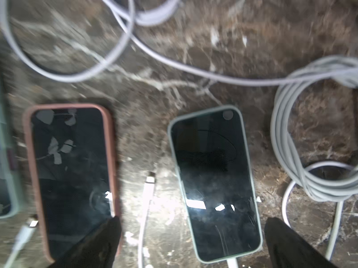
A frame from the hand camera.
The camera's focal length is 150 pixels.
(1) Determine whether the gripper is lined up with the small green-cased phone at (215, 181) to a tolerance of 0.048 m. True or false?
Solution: True
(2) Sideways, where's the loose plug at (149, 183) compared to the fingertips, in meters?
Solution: 0.044 m left
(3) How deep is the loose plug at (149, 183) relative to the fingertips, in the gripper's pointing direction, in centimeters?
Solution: 5.6 cm
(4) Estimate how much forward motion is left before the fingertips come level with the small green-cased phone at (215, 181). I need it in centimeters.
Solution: 5.5 cm
